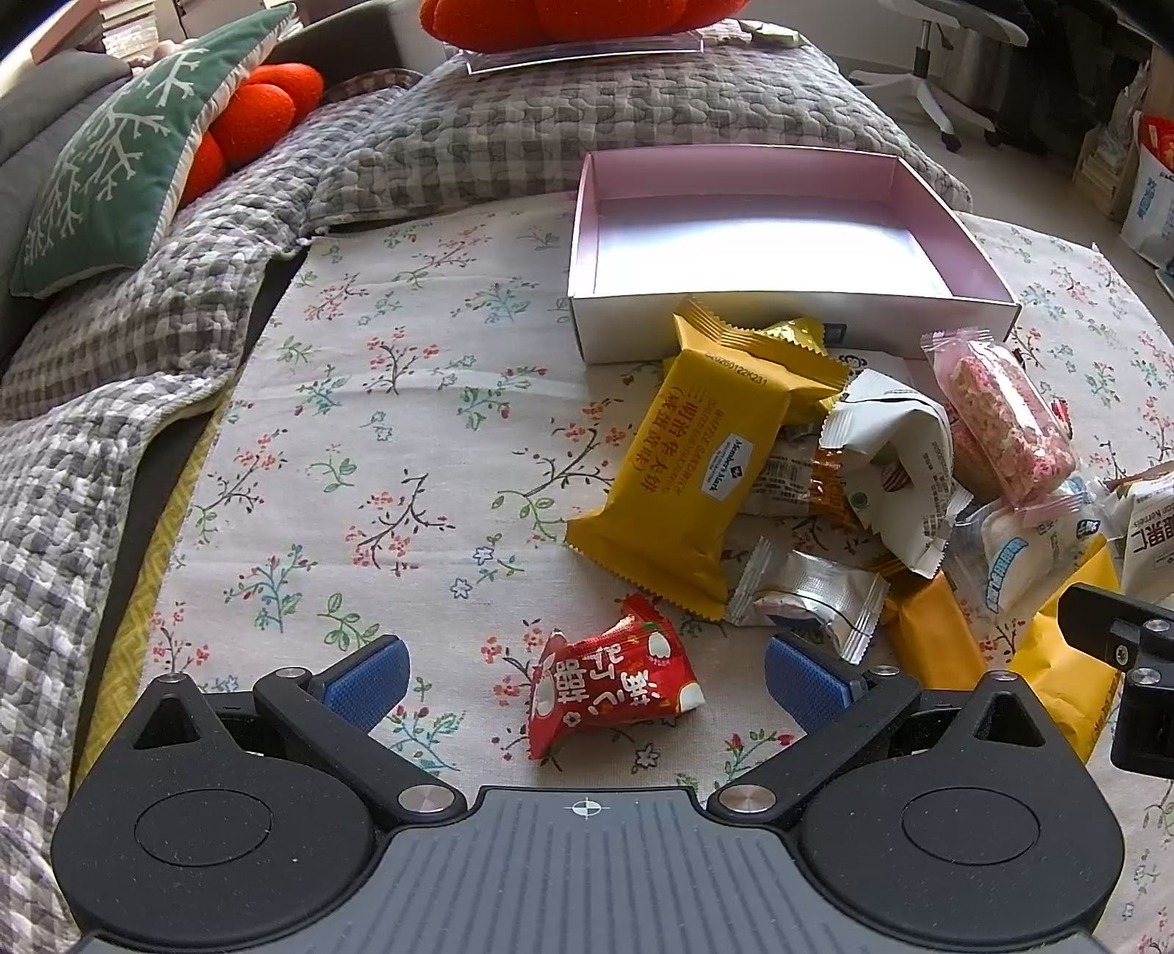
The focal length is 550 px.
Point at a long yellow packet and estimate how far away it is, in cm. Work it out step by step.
Location: (676, 470)
Endpoints: (637, 586), (748, 353)
Size in pixels = √((748 - 637)² + (586 - 353)²) = 258 px
True size ≈ 10.1 cm
Depth = focal length · true size / size in pixels = 550 · 10.1 / 258 = 21.5 cm
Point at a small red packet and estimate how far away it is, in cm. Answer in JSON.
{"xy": [608, 682], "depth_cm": 17.3}
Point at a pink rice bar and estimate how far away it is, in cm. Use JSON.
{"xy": [1006, 425], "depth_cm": 18.3}
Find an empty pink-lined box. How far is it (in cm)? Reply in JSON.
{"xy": [763, 243], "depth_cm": 33.4}
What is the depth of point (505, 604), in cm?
22.7
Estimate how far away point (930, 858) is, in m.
0.042
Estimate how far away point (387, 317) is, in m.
0.340
